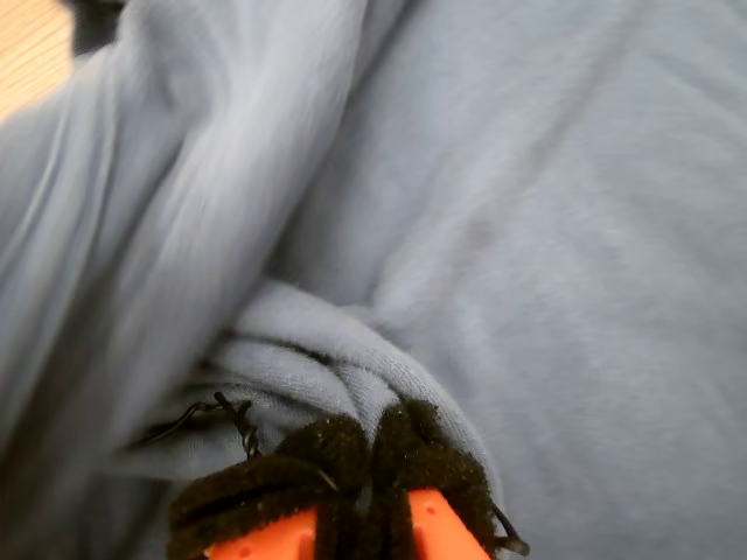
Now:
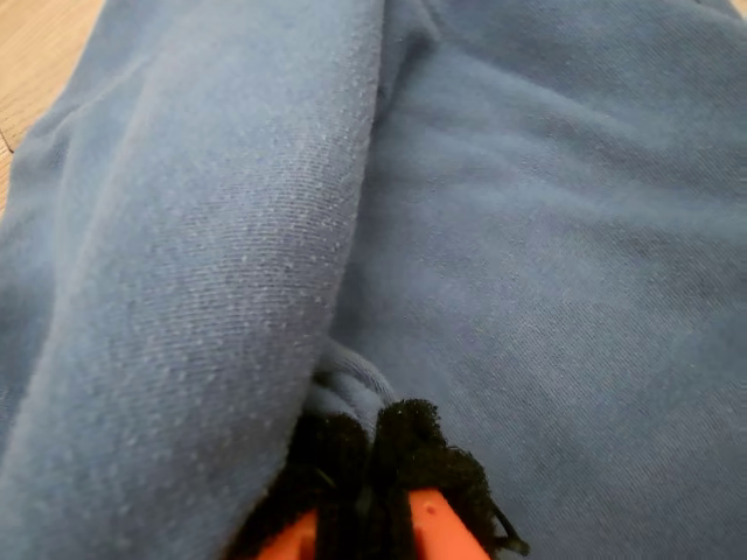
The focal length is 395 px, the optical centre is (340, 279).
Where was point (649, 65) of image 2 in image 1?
out of view
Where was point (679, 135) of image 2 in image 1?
out of view
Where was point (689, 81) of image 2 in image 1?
out of view
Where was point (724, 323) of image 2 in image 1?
out of view
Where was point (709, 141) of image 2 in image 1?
out of view
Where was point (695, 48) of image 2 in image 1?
out of view
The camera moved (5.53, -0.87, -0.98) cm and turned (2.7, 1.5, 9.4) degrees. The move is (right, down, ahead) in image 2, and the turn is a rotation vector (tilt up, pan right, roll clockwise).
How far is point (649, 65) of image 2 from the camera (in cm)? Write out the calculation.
Same point in image 1: out of view, so can't triangulate
Depth by eye ~ 9.4 cm
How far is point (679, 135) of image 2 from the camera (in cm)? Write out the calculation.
Same point in image 1: out of view, so can't triangulate
Depth by eye ~ 9.2 cm
